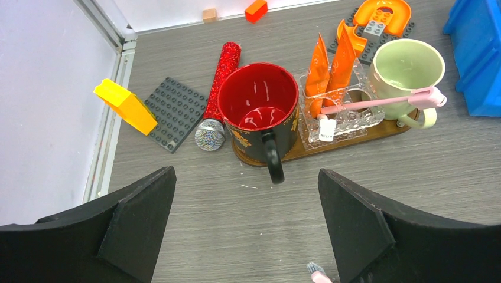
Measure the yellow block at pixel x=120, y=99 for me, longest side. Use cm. 11.4
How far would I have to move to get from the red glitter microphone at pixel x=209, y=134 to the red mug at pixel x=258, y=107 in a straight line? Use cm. 9.1
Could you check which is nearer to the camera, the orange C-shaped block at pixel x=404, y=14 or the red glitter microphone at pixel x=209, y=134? red glitter microphone
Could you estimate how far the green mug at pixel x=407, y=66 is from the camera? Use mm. 379
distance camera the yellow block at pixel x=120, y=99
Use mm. 400
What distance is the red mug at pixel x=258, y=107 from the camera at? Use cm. 42.0
